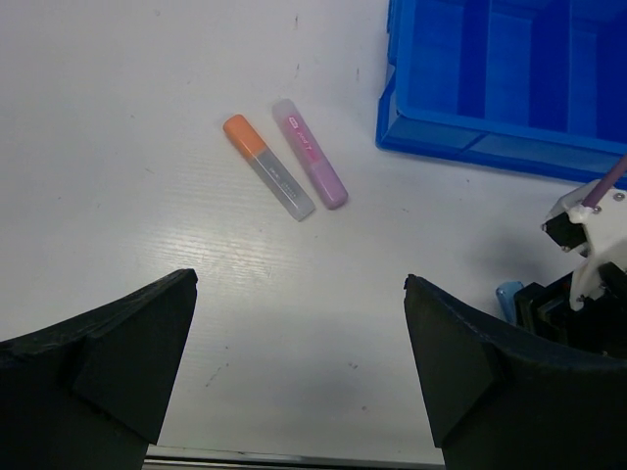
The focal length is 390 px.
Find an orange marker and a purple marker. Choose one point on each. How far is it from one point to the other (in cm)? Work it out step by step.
Orange marker: at (242, 136), depth ≈ 36.3 cm
Purple marker: at (331, 191), depth ≈ 36.7 cm
Difference in the image plane ≈ 9.9 cm
Depth difference = 36.7 − 36.3 = 0.4 cm
Distance = √(difference in the image plane² + depth difference²) = √(9.9² + 0.4²) = 9.9 cm
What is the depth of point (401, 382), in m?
0.364
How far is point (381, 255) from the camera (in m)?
0.380
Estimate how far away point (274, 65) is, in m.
0.396
